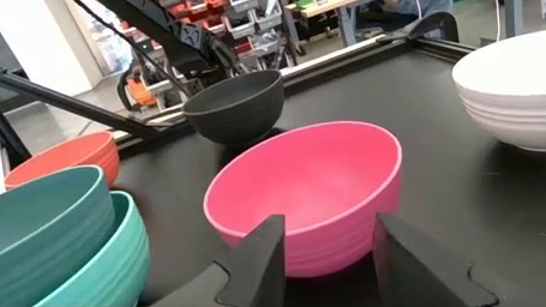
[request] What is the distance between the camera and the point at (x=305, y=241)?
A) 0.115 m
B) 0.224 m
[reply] B) 0.224 m
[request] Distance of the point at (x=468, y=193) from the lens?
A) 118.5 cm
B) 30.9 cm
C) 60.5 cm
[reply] B) 30.9 cm
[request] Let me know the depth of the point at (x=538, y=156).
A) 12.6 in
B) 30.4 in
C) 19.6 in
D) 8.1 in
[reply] A) 12.6 in
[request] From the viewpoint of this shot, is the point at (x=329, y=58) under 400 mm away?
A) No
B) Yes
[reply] A) No
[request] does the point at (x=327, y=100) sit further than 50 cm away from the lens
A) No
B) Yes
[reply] B) Yes
